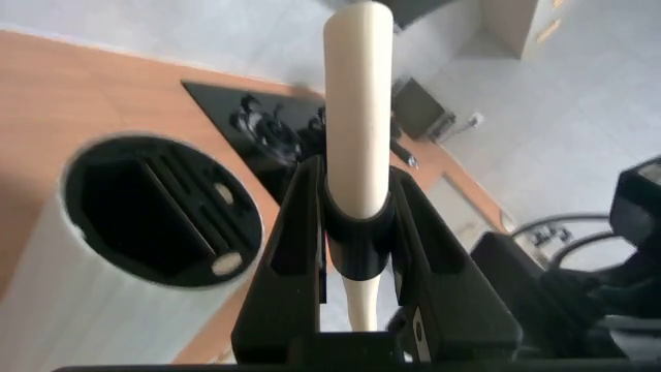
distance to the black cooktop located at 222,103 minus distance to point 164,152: 50.1 centimetres
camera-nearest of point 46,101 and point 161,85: point 46,101
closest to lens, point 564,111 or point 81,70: point 81,70
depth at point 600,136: 139.7 centimetres
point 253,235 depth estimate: 26.0 centimetres
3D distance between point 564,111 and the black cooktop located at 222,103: 143.1 centimetres
